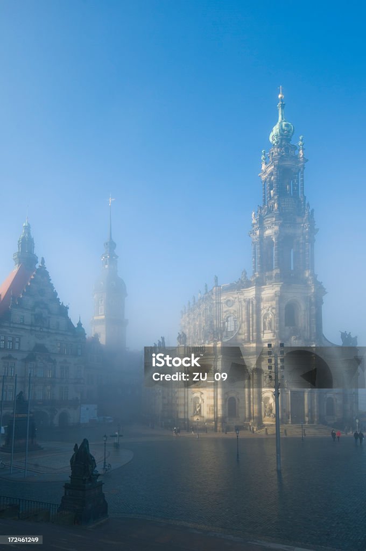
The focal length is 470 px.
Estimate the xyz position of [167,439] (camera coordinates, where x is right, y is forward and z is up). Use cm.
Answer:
(-182, 5534, -1946)

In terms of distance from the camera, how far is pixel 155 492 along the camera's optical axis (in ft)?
87.9

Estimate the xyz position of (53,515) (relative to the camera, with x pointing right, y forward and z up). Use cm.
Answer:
(-579, 2078, -1069)

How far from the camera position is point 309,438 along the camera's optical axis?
5662cm

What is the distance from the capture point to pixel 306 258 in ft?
247

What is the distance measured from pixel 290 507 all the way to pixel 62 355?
59.9m

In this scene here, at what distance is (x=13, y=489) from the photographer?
28.7m

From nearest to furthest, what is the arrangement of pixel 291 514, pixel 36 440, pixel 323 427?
pixel 291 514, pixel 36 440, pixel 323 427

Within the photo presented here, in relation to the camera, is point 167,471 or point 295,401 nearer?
point 167,471

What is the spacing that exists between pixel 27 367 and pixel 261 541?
2310 inches

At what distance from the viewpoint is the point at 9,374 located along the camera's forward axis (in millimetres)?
67562

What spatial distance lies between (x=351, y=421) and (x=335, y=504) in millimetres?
48379

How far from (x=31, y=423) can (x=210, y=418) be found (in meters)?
30.0

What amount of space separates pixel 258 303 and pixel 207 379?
14.2 meters

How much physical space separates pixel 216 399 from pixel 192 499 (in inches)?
1759

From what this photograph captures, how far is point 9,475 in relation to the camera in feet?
110

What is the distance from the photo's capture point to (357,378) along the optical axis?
71.4 metres

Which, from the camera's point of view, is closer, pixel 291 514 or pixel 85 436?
pixel 291 514

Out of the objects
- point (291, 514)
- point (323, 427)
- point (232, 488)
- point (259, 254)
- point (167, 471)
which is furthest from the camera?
point (259, 254)

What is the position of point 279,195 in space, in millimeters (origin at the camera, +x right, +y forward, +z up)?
(15907, 77188, 13233)

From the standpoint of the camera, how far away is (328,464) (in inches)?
1423

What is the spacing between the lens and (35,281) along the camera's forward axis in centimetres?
7488

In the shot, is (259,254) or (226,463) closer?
(226,463)
